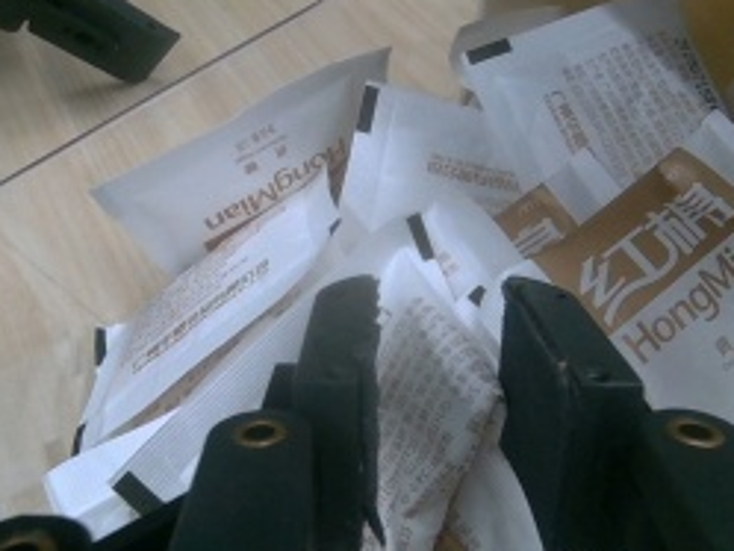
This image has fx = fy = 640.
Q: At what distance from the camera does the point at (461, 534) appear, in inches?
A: 4.0
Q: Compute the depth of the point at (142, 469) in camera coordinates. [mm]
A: 86
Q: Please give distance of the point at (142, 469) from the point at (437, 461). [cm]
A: 4.0
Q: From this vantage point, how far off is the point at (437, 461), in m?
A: 0.091
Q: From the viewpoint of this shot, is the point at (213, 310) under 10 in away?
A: yes
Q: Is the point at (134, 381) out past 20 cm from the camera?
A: no
